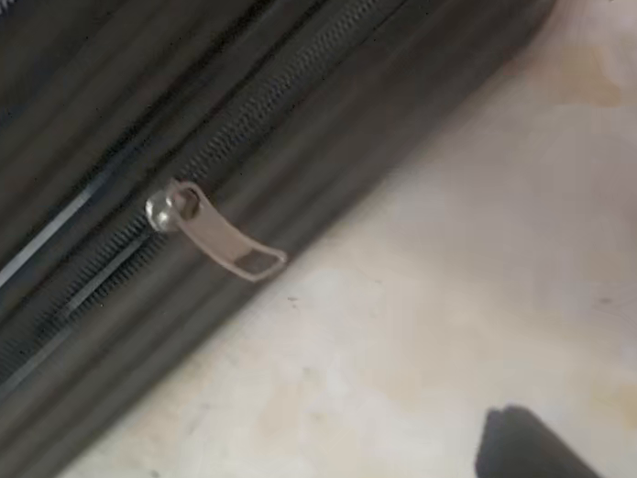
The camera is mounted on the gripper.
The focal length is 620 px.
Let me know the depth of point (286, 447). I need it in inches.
10.3 inches
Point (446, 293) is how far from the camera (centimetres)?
25.4 centimetres
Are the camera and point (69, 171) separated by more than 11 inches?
No
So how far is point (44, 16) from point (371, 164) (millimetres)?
136 millimetres
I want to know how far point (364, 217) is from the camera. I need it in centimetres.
27.4 centimetres
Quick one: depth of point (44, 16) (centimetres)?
12.4 centimetres
